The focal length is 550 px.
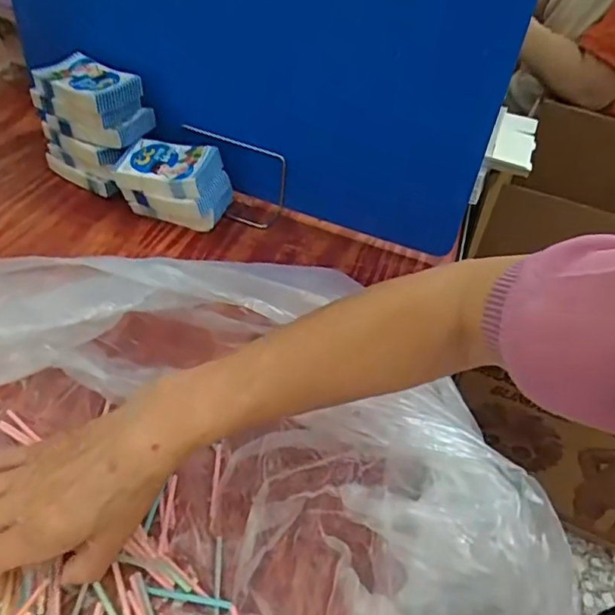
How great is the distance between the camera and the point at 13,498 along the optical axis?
33.4cm

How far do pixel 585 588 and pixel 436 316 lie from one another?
941 mm

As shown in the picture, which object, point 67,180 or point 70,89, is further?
point 67,180

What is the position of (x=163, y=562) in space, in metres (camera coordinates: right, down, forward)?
(-0.098, 0.172, 0.376)

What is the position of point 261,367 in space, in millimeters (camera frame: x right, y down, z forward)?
(-29, 38, 348)

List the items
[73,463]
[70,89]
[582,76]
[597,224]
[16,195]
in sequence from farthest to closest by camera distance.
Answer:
[582,76]
[597,224]
[16,195]
[70,89]
[73,463]

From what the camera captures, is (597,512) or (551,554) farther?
(597,512)

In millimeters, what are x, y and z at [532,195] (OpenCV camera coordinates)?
(293, -146, 725)

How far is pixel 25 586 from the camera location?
35.3 centimetres

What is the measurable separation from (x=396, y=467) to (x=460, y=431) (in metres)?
0.060

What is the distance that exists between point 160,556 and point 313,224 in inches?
16.74

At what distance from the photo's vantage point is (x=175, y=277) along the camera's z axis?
0.402 metres

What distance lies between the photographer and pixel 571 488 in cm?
102.4

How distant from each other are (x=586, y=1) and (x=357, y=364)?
36.79 inches

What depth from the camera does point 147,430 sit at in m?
0.335

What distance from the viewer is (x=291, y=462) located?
41.9 centimetres

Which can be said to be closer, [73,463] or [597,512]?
[73,463]

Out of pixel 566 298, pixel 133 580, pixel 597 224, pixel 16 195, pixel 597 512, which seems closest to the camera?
pixel 566 298

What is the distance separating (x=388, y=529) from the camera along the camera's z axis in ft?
1.291

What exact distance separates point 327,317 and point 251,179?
0.391 metres

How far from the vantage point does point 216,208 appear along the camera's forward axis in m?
0.646

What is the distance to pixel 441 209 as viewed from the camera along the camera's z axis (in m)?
1.069

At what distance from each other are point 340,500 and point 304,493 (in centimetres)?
2.8
